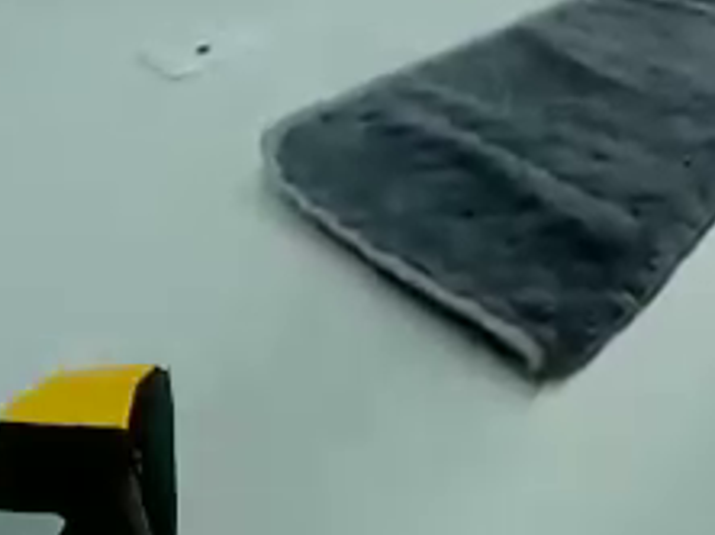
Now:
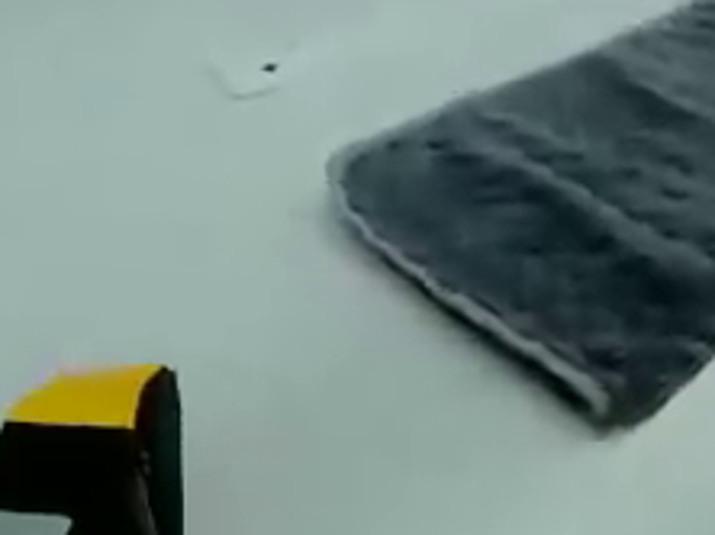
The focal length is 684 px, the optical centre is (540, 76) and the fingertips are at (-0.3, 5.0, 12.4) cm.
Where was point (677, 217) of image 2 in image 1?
[604, 179]
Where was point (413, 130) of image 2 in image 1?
[345, 103]
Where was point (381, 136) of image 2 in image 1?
[313, 110]
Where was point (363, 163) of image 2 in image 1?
[295, 136]
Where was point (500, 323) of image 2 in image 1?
[432, 283]
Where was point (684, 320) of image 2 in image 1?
[612, 275]
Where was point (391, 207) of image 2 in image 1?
[325, 177]
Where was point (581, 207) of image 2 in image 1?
[510, 172]
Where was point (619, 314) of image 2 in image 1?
[552, 271]
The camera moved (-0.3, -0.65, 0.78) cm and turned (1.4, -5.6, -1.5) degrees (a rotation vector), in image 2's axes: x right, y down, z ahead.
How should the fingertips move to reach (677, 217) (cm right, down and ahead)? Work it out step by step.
Match in image 1: (604, 179)
Lens distortion: too large to triangulate
Estimated depth ≈ 27.6 cm
Right of the camera ≈ 5.7 cm
Down from the camera ≈ 5.8 cm
Offset = (right, down, depth) − fingertips = (5.7, 5.8, 27.6) − (-0.3, 5.0, 12.4) = (6.0, 0.8, 15.2) cm
Is that point where the fingertips would close? no
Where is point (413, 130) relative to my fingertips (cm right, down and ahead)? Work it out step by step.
Match in image 1: (345, 103)
Lens distortion: small
With the camera's turn undone = (345, 103) rotated by (-1.4, 5.6, 1.5) degrees = (415, 115)
Parallax in y = 115 − 130 = -15 px
Pixels from centre = 115 − 76 = 39 px
Depth = (focal length × move down − pixels from centre × move ahead) ÷ parallax = (684 × (-0.65) − 39 × 0.78) ÷ (-15) = (-444.6 − 30.42) ÷ (-15) = -475.02 ÷ (-15) = 31.7 cm
Right of the camera = (x − centre x) × depth ÷ focal length = (413 − 540) × 31.7 ÷ 684 = -5.9 cm
Down from the camera = (y − centre y) × depth ÷ focal length = (130 − 76) × 31.7 ÷ 684 = 2.5 cm
Offset = (right, down, depth) − fingertips = (-5.9, 2.5, 31.7) − (-0.3, 5.0, 12.4) = (-5.6, -2.5, 19.3) cm
Is that point where the fingertips would close? no
